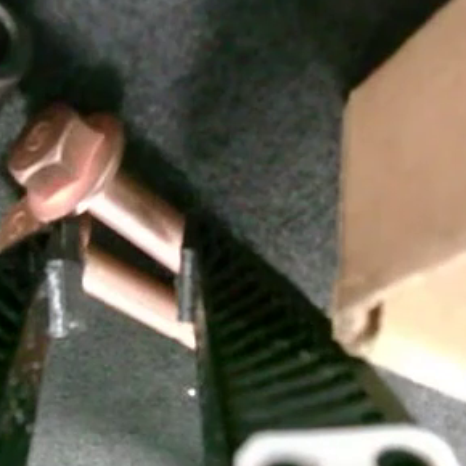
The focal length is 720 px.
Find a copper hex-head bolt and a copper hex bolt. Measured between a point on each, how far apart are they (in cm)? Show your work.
Copper hex-head bolt: pixel (65, 159), depth ~ 12.2 cm
Copper hex bolt: pixel (111, 280), depth ~ 15.6 cm
Difference across the image ~ 2.7 cm
Depth difference = 15.6 - 12.2 = 3.4 cm
Total distance = sqrt(difference across the image**2 + depth difference**2) = sqrt(2.7**2 + 3.4**2) = 4.3 cm
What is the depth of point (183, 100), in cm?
12.1
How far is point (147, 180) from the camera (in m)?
0.138
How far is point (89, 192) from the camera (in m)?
0.125
